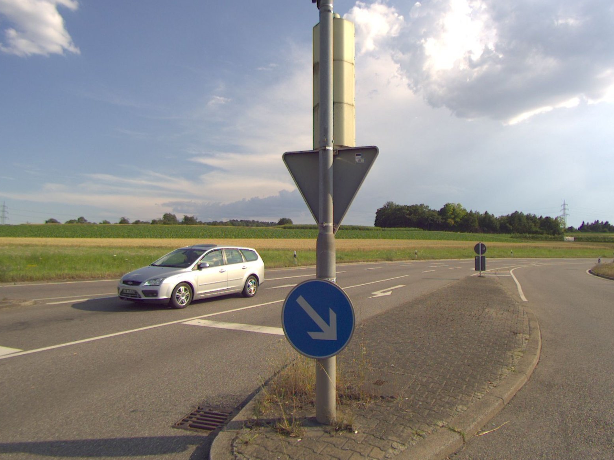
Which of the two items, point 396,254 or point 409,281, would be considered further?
point 396,254

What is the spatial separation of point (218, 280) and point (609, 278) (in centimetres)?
2093

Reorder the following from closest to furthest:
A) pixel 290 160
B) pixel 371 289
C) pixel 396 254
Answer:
pixel 290 160
pixel 371 289
pixel 396 254

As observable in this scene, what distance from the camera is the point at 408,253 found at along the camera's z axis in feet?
138

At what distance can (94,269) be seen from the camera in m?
16.4

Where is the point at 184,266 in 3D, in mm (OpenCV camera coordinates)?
(-2997, 858, 9455)

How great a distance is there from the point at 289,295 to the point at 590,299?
9.05 m

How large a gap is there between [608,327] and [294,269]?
16.0 metres

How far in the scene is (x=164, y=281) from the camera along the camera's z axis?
9.00 metres

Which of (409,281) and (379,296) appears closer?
(379,296)

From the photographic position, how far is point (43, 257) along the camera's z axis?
690 inches

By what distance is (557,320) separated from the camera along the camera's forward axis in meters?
8.12

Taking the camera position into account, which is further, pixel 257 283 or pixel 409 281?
pixel 409 281

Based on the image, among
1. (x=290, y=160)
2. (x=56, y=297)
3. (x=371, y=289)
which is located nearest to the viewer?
(x=290, y=160)

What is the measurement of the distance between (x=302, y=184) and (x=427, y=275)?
1755 cm

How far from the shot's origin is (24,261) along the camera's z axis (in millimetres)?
16714

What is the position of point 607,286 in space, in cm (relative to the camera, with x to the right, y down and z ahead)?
(1240, 223, 1600)

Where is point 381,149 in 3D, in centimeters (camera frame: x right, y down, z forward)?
(62, -64, 322)

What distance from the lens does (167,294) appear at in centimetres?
898

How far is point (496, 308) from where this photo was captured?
882 centimetres

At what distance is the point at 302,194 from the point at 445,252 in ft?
151

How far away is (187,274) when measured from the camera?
370 inches

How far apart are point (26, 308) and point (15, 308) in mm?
246
